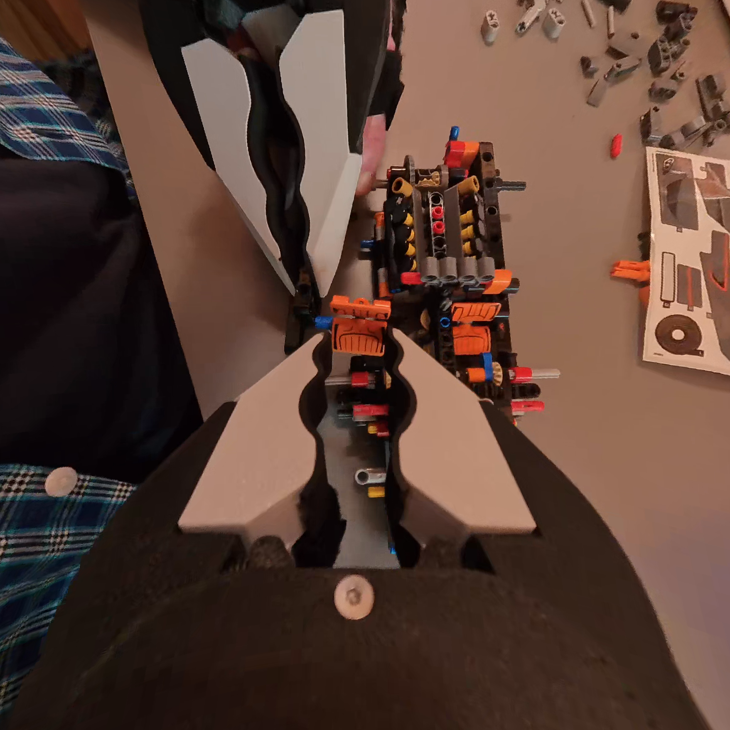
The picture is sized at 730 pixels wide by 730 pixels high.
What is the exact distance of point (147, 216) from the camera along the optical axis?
19.2 centimetres

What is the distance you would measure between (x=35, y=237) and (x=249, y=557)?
0.521ft

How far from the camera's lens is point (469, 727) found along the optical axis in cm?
3.9

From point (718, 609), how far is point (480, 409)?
21.1cm

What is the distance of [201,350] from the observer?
0.595ft

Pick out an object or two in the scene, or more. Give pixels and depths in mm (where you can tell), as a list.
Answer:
- grey table [564, 463]
- lego model [447, 260]: 142 mm
- sticker sheet [706, 264]: 209 mm
- small red pin [615, 145]: 225 mm

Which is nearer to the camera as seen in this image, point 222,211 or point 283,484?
point 283,484

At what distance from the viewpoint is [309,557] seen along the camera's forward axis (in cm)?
16.7

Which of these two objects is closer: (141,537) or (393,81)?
(141,537)

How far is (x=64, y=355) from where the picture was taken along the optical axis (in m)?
0.136

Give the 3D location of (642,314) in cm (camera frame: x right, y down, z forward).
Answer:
(16.9, -3.0, 20.8)

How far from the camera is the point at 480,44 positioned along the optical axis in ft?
0.771

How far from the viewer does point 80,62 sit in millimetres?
278

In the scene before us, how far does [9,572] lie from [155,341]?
109mm

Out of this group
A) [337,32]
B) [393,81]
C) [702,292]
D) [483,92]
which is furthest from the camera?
[483,92]

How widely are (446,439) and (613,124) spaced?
279 millimetres

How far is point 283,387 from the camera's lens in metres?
0.097

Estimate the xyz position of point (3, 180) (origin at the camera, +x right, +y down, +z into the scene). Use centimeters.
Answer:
(-14.4, -7.3, 13.1)
